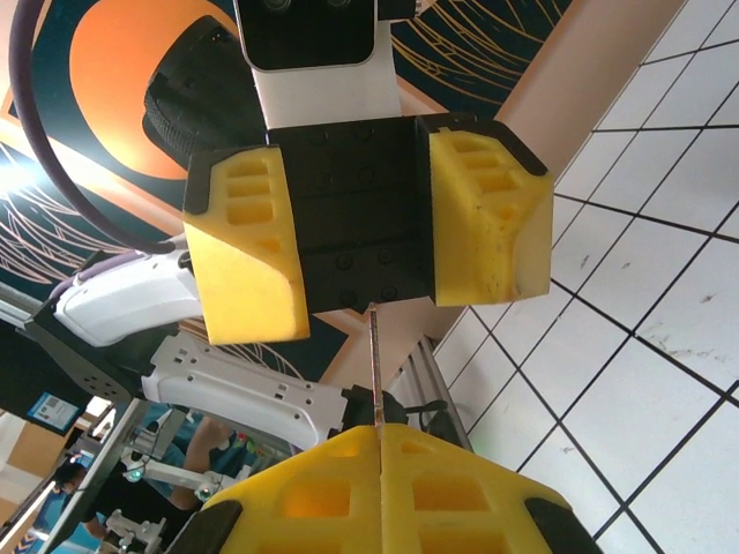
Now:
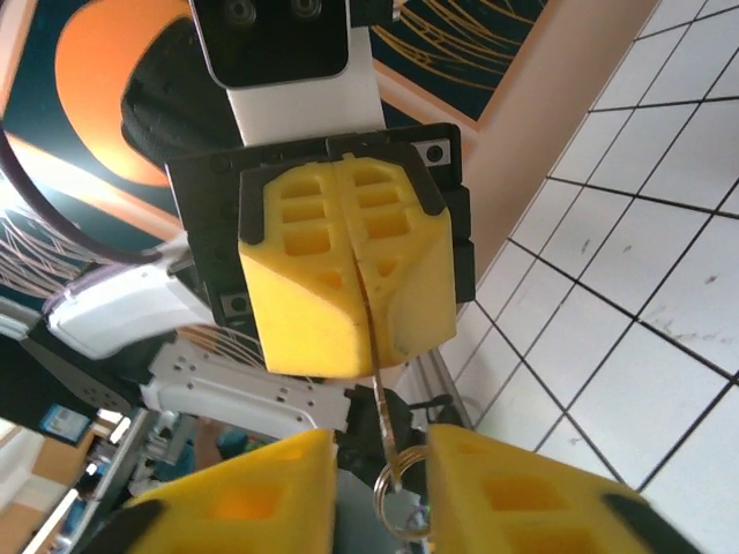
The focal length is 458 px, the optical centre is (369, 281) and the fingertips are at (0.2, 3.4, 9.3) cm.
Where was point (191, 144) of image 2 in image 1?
[211, 138]
